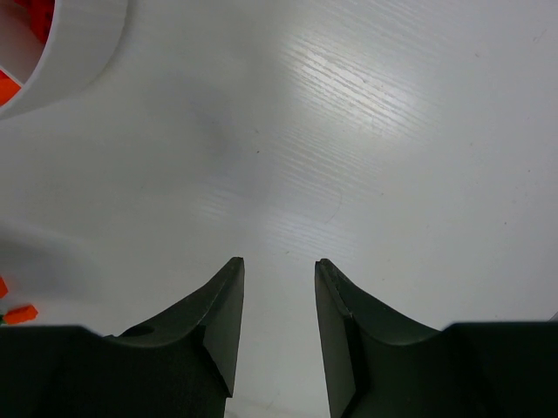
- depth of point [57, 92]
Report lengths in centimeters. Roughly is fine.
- 16cm
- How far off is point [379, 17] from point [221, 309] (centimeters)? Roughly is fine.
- 20cm
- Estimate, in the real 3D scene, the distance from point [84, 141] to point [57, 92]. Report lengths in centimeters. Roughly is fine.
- 8cm
